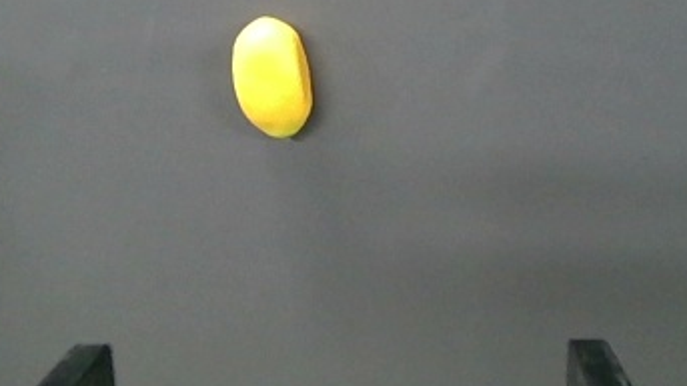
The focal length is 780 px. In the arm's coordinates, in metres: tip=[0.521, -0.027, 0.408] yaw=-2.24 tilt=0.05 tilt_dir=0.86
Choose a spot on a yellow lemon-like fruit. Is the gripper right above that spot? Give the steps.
Yellow lemon-like fruit: at (275, 79)
Where the gripper would land: (398, 76)
Gap right in the picture ≈ -0.084 m
Gap up in the picture ≈ 0.003 m
Picture right, in the arm's axes = (cos(yaw), sin(yaw)) = (cos(-2.24), sin(-2.24)) = (-0.620, -0.784)
Picture up, in the arm's axes = (-sin(yaw), cos(yaw)) = (0.784, -0.620)
Move = gap right × picture right + gap up × picture up = -0.084 × (-0.620, -0.784) + 0.003 × (0.784, -0.620) = (0.054, 0.064) m
New position = tip + move = (0.521, -0.027) + (0.054, 0.064) = (0.575, 0.037) m
Length of the move = √(0.054² + 0.064²) = 0.084 m
Lined up (within 0.02 m)? 0.084 ≥ 0.02, so no
